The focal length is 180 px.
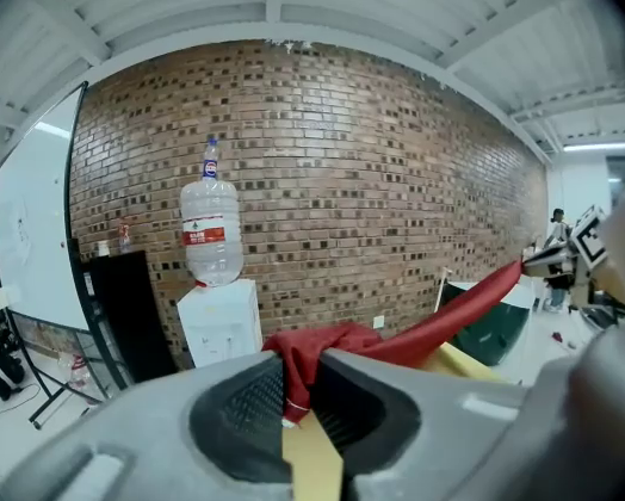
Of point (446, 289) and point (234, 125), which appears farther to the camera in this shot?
point (446, 289)

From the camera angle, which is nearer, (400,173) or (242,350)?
(242,350)

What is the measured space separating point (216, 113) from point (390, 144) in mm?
1102

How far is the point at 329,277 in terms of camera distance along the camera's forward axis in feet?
3.67

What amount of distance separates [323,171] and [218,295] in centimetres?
86.2

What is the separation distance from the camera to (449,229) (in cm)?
130.4

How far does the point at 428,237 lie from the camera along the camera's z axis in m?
1.26

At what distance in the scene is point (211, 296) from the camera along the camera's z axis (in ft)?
2.15

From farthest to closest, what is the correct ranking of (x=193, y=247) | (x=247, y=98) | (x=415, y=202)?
(x=415, y=202), (x=247, y=98), (x=193, y=247)

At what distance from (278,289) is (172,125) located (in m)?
1.19

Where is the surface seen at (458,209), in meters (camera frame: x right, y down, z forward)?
(1.238, -0.363, 1.308)

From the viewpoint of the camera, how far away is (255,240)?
986mm

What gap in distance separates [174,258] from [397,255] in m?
1.44

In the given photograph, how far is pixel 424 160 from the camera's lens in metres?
1.17

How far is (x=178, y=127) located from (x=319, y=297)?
4.458 ft

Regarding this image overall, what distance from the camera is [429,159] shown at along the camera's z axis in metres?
1.18

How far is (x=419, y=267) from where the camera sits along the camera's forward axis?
50.20 inches

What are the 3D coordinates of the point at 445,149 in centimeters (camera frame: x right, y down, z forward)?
(108.6, -83.1, 120.9)

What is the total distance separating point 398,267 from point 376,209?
449 mm

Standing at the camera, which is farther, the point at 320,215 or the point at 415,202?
the point at 415,202

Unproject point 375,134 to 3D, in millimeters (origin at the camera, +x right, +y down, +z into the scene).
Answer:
(415, -764, 1060)

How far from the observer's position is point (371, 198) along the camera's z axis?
111.0cm

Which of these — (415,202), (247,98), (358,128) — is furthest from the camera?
(415,202)
